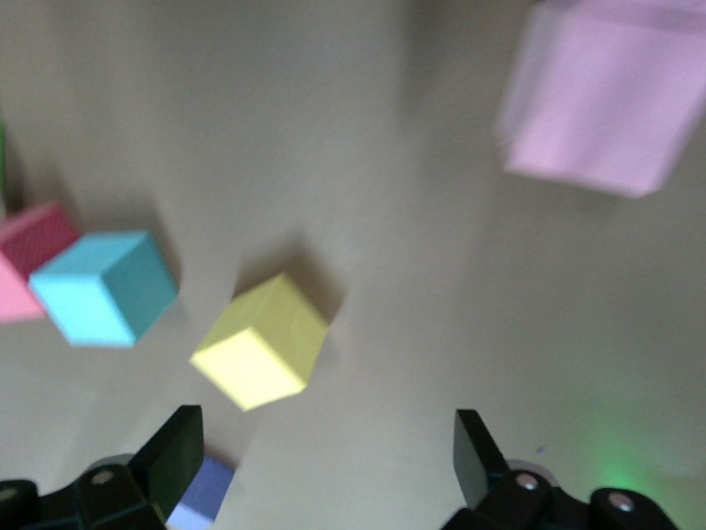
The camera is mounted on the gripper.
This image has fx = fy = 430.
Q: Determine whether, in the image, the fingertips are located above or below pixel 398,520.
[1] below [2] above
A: 2
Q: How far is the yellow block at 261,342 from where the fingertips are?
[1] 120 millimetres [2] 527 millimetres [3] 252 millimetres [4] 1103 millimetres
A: 1
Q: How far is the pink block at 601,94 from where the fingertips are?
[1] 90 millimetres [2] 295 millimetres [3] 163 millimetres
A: 3
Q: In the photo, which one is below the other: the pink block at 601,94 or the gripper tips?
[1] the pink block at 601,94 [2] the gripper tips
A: 2
